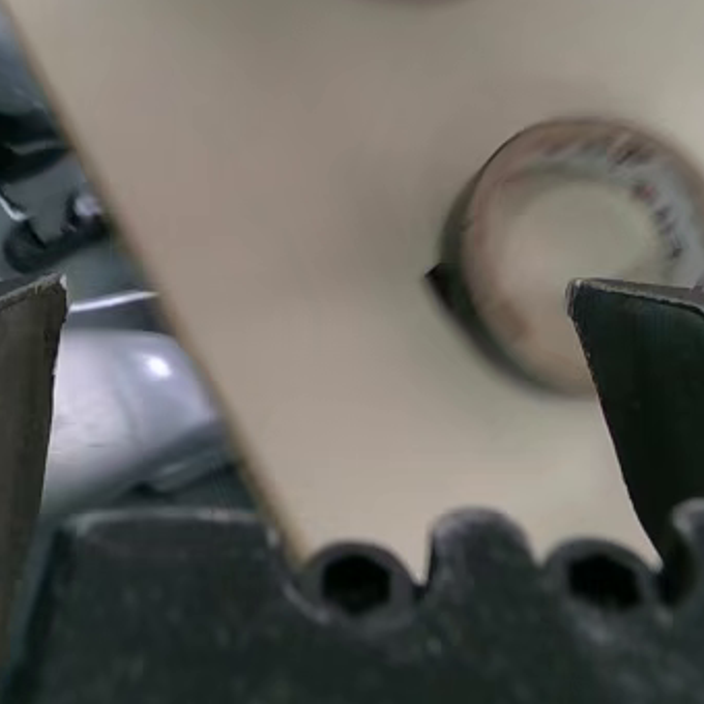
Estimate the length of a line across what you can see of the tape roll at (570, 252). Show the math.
True size ≈ 5.4 cm
Edge pixels: (467, 328), (691, 164)
Size in pixels = √((691 − 467)² + (328 − 164)²) = 278 px
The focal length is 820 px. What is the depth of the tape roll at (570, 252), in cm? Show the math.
Depth = focal length × true size ÷ size in pixels = 820 × 5.4 ÷ 278 = 15.9 cm
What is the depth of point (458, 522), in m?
0.058
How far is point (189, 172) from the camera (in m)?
0.170
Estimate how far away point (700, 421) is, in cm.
7.7
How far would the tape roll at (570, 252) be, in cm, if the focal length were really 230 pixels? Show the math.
Depth = focal length × true size ÷ size in pixels = 230 × 5.4 ÷ 278 = 4.5 cm
